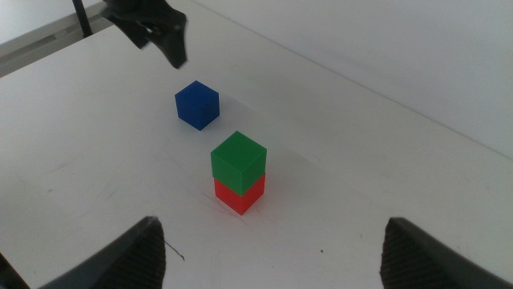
**Could you estimate how far the green cube at (239,156) is from the fingertips of the gripper?**
The gap is 329 mm.

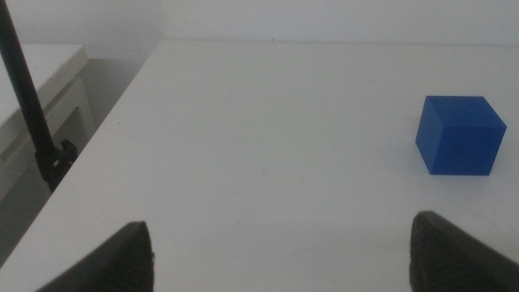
**Could you estimate how far the black stand pole at (55,159) is from the fingertips of the gripper?**
The gap is 419 mm.

